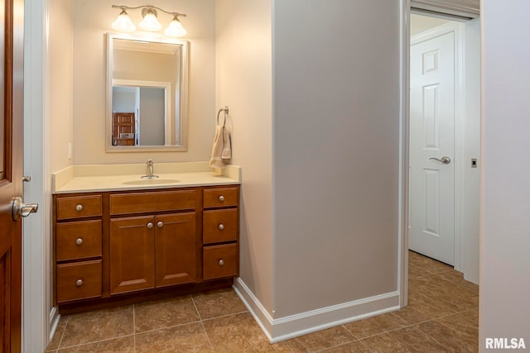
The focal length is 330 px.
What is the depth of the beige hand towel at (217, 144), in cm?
260.4
